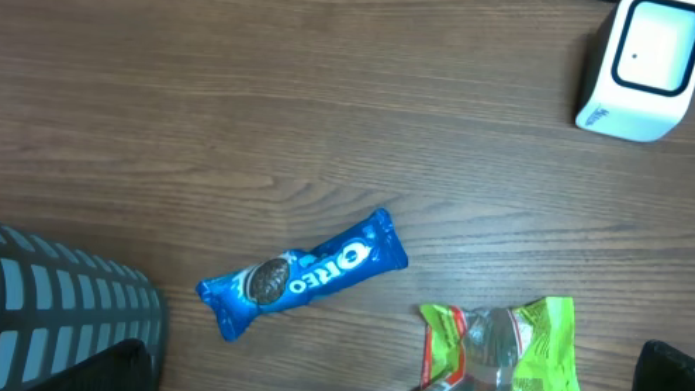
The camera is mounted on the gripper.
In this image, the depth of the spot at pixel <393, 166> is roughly 47 centimetres.
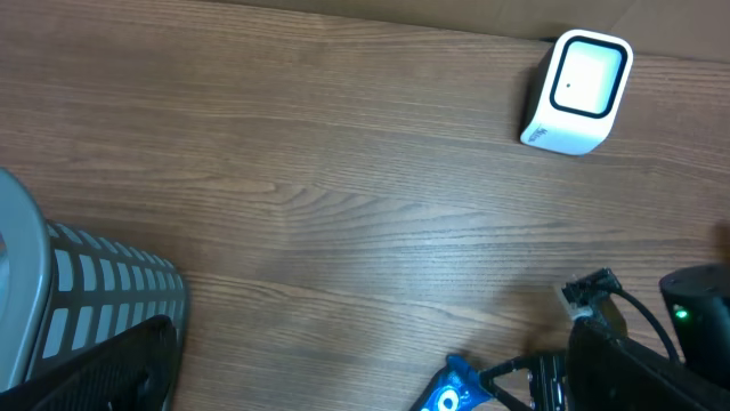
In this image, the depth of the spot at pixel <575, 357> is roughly 9 centimetres.
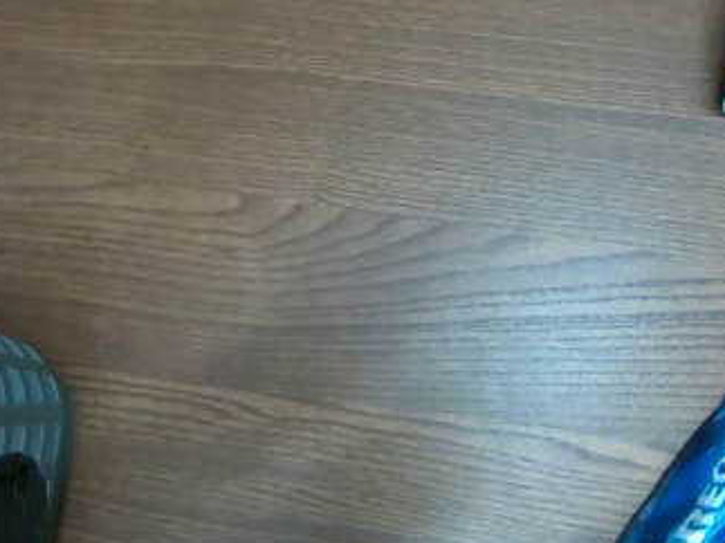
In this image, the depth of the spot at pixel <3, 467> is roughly 9 centimetres.
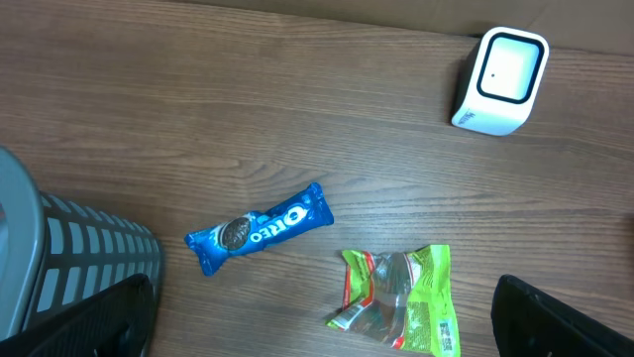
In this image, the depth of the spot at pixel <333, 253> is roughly 45 centimetres.
